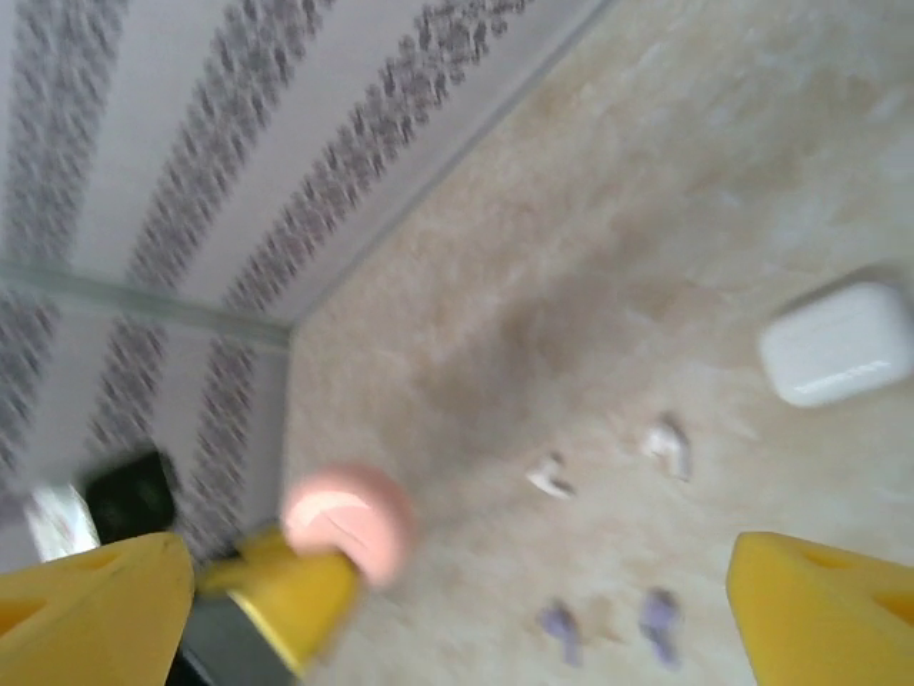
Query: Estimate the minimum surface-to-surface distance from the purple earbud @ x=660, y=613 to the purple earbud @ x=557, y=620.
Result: 1.8 inches
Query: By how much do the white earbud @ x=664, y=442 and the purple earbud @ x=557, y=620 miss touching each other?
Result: 4.4 inches
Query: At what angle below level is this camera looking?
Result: 34°
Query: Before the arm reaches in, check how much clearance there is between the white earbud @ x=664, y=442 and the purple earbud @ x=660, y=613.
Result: 2.3 inches
